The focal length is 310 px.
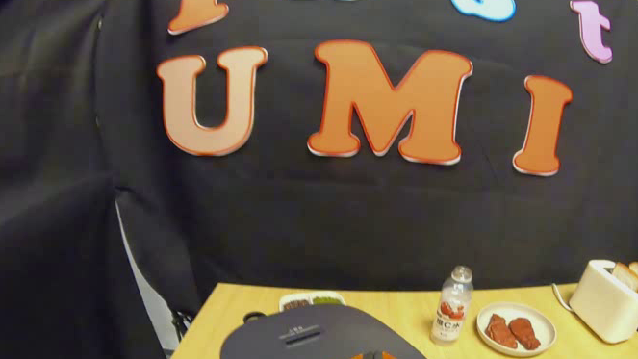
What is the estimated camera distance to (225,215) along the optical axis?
760 mm

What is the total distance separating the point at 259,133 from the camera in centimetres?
68.9

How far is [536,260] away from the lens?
690 millimetres

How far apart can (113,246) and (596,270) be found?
130.8 centimetres

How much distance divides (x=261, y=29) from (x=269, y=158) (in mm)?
351

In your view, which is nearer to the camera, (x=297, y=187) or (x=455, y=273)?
(x=455, y=273)

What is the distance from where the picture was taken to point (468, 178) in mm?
660

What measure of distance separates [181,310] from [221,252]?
1.257ft

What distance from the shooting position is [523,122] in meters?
0.61

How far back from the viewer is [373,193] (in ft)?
2.27

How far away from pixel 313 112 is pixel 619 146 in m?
0.89

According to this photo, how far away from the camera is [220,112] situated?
68.9cm

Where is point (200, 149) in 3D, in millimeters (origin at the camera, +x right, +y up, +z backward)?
(-292, 90, -718)

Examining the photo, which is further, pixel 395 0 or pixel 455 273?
pixel 395 0

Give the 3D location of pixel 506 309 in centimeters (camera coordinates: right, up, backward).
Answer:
(44.3, -34.3, -56.8)

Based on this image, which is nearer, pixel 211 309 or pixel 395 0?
pixel 395 0

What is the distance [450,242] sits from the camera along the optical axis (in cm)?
70.1

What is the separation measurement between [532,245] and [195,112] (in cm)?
97.1

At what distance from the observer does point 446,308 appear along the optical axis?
468 mm

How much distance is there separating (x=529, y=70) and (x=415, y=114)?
0.34 meters

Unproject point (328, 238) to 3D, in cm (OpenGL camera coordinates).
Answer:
(2.2, -16.1, -73.3)
